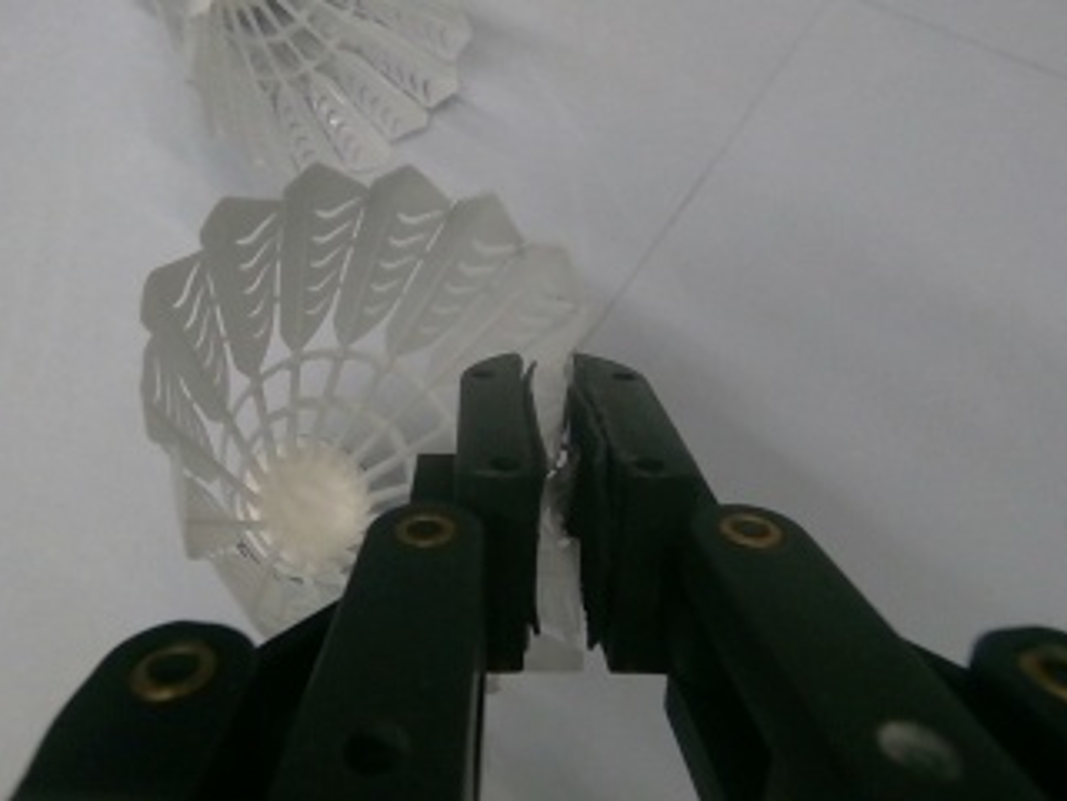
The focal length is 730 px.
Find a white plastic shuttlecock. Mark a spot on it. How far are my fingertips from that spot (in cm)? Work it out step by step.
Where the fingertips would meet: pixel (546, 442), depth ≈ 11.2 cm
White plastic shuttlecock: pixel (321, 75), depth ≈ 18.5 cm
Forward = object depth − fingertip depth = 18.5 − 11.2 = 7.3 cm
Right of the fingertips ≈ -5.2 cm
Down from the fingertips ≈ -9.0 cm
Distance = √(forward² + right² + down²) = √(7.3² + (-5.2)² + (-9.0)²) = 12.7 cm
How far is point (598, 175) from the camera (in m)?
0.166
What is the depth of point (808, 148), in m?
0.161
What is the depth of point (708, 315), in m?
0.152
